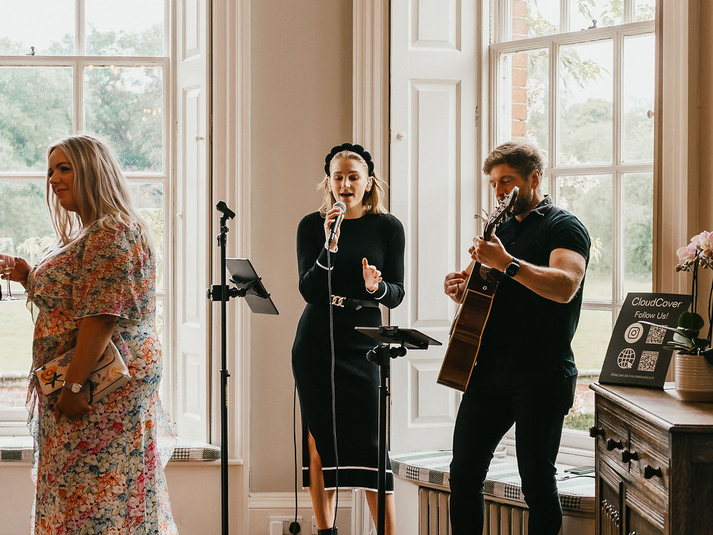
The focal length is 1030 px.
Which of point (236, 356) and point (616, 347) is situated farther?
point (236, 356)

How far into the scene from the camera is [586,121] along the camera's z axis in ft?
14.3

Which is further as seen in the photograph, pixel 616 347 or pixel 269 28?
pixel 269 28

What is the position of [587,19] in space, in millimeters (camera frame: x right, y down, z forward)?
(954, -1028, 4350)

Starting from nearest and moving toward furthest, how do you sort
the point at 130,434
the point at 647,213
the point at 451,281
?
1. the point at 130,434
2. the point at 451,281
3. the point at 647,213

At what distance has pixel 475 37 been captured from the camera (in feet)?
15.1

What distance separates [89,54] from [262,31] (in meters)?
0.93

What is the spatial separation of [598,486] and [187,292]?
2357mm

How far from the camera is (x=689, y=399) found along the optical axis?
2681 mm

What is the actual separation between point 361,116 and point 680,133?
1399mm

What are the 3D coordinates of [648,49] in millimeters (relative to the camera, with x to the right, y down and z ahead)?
(1146, -858, 4133)

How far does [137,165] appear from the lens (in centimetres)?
490

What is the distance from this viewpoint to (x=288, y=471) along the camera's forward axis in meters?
4.54

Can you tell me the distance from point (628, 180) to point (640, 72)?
427 millimetres

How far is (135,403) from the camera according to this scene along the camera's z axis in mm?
2956

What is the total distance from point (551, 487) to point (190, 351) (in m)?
1.96

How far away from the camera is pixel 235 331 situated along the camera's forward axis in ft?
14.7

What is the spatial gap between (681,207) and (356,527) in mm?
1953

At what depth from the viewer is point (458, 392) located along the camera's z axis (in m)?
4.43

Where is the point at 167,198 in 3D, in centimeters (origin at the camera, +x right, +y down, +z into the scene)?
(-91, -33, 489)

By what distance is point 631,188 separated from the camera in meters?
4.22

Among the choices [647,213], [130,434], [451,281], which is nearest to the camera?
[130,434]

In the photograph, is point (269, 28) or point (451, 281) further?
point (269, 28)
